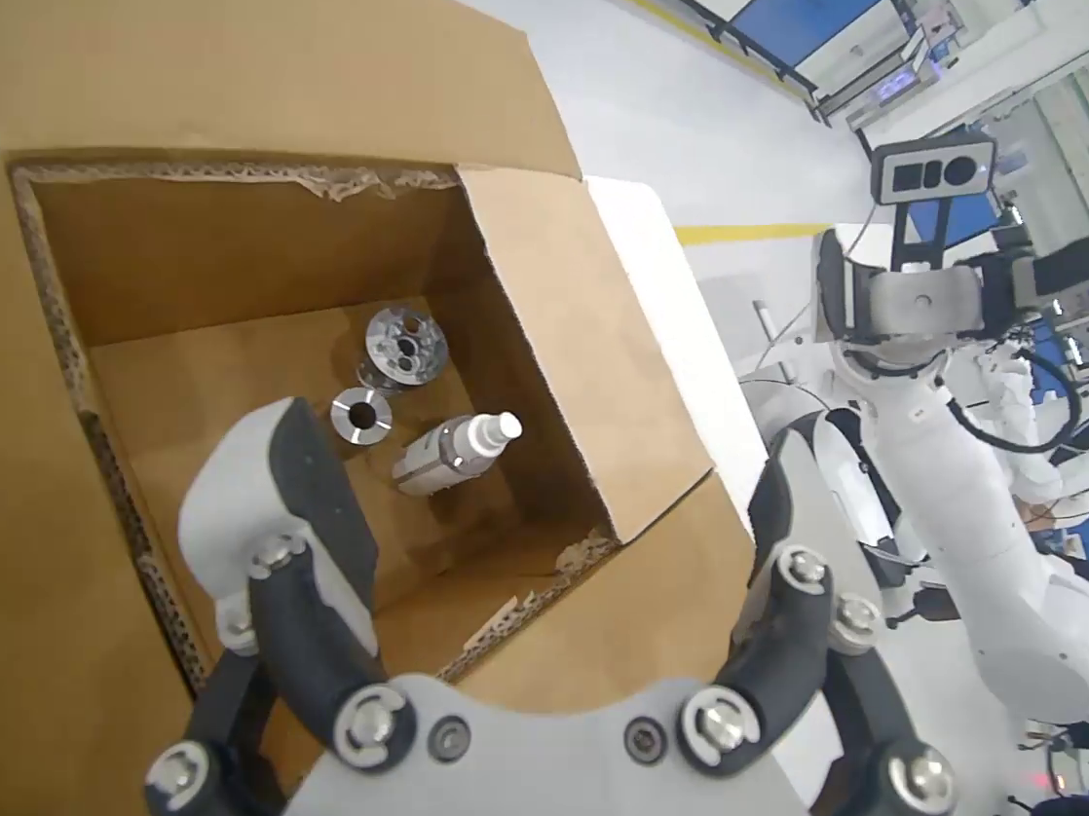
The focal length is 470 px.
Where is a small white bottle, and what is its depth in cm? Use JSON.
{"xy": [454, 453], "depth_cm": 27.4}
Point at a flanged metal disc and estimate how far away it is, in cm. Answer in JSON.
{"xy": [402, 348], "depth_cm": 32.4}
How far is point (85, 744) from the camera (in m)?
0.11
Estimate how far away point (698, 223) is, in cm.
227.6
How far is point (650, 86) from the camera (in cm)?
239.6
